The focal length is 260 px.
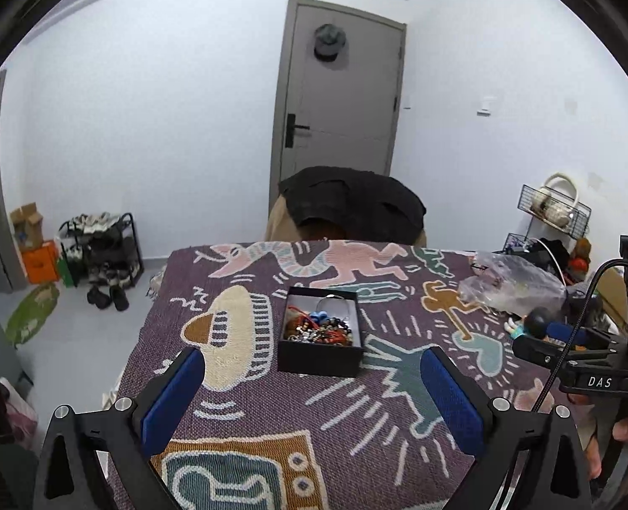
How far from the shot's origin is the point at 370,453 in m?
0.212

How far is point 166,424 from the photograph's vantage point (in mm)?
66

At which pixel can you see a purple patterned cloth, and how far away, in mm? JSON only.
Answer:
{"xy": [351, 422], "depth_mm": 248}

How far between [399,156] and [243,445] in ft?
6.251

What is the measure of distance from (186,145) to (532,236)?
1.944 m

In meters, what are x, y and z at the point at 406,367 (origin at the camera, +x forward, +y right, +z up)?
(0.328, 0.133, -0.159)

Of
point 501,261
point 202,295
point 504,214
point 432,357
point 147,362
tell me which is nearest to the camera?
point 432,357

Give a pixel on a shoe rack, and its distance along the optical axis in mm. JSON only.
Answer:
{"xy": [98, 250], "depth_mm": 1349}

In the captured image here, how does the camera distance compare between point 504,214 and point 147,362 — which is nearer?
point 147,362

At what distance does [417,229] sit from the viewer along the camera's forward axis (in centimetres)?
78.6

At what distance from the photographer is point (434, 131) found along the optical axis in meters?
1.319

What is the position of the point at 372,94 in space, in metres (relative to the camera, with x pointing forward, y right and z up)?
(1.560, 0.416, 1.155)

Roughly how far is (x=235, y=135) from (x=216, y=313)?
146.5cm

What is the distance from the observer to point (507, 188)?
87.3cm

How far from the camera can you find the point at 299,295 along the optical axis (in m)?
0.389

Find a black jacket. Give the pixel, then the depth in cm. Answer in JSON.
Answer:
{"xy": [351, 203], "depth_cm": 80.3}

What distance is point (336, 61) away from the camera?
139.1 cm

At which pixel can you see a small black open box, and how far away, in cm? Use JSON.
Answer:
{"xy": [319, 355], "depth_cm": 29.1}

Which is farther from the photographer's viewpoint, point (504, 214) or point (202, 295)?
point (504, 214)

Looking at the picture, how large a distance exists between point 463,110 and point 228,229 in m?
1.705

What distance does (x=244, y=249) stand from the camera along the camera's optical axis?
0.552 metres
